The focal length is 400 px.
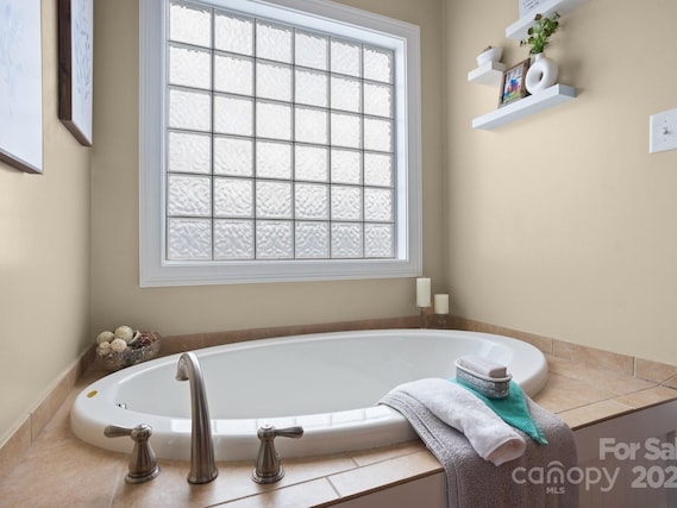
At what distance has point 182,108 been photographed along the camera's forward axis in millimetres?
1925

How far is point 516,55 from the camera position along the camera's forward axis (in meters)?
1.87

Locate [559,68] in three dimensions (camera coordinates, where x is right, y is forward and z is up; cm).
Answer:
(92, 167, 77)

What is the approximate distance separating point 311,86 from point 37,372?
1.77 metres

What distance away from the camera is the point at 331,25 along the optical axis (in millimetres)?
2143

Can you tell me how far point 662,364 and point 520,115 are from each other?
1.13m

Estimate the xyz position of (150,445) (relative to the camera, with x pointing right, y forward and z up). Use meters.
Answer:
(-0.41, 0.88, -0.42)

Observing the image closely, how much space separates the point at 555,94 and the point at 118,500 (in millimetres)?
1852

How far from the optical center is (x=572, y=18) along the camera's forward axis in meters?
1.62

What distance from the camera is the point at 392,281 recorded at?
88.9 inches

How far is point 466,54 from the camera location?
7.24 feet

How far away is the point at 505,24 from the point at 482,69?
253 millimetres

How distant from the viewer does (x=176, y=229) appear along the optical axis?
74.9 inches

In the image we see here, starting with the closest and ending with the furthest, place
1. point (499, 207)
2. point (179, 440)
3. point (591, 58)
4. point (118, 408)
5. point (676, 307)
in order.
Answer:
point (179, 440)
point (118, 408)
point (676, 307)
point (591, 58)
point (499, 207)

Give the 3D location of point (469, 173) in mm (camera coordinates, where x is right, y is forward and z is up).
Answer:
(715, 2200, 442)

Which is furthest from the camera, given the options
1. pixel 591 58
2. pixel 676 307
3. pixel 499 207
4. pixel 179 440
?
pixel 499 207

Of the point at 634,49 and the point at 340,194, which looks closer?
the point at 634,49

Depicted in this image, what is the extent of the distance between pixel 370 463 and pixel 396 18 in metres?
2.27

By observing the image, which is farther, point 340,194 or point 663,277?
point 340,194

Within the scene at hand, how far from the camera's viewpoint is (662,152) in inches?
52.5

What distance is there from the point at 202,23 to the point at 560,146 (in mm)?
1745

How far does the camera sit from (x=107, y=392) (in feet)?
3.92

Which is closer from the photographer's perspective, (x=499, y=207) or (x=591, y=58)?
(x=591, y=58)
